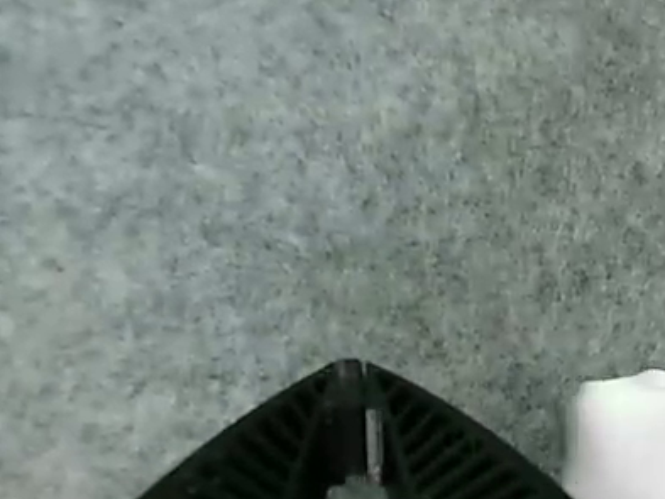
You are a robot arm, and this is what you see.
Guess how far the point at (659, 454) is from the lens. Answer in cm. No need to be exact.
14 centimeters.

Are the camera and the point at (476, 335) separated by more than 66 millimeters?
Yes.

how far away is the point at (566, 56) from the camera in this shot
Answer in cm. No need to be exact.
14 centimeters.

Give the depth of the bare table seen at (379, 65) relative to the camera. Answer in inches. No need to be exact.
5 inches.

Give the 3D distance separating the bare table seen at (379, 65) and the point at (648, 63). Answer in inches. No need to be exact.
2 inches.

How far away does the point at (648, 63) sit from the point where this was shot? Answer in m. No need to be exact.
0.15 meters.

